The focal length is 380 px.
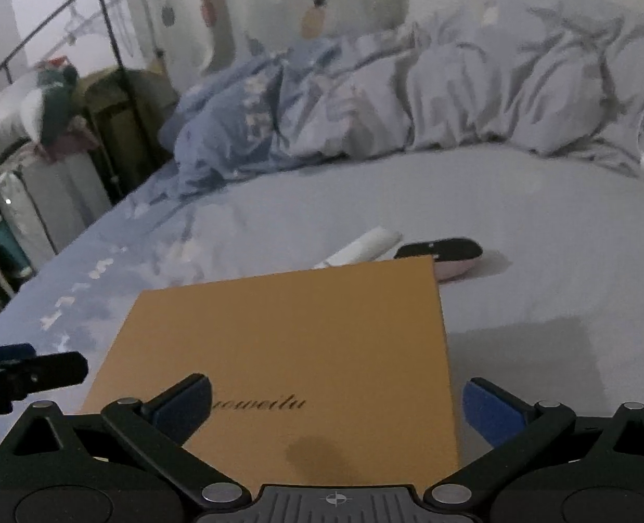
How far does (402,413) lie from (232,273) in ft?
1.47

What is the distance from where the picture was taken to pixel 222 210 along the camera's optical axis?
0.84 metres

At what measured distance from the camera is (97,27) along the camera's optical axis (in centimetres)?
141.0

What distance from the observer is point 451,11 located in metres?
0.99

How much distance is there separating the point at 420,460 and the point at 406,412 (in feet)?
0.11

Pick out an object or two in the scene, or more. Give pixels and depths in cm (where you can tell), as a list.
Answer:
- black-topped pink case (441, 252)
- clothes rack (105, 4): 121.4 cm

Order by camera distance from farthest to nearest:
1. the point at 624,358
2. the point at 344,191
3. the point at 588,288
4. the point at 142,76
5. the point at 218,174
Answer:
the point at 142,76, the point at 218,174, the point at 344,191, the point at 588,288, the point at 624,358

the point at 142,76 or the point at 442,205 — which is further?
the point at 142,76

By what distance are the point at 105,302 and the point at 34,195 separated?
0.83 m

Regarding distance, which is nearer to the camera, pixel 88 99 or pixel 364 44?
pixel 364 44

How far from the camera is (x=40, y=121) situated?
925mm

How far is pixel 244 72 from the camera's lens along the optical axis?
124.0 cm

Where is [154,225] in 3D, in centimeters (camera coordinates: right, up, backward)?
(-40.5, 9.1, -88.6)

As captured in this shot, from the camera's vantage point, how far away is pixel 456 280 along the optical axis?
0.47 m

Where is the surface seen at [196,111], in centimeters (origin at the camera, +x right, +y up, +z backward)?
(-43.8, 52.6, -125.0)

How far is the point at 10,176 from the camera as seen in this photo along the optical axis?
1051 millimetres

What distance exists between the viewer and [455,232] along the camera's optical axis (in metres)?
0.56

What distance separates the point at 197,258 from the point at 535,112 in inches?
30.24
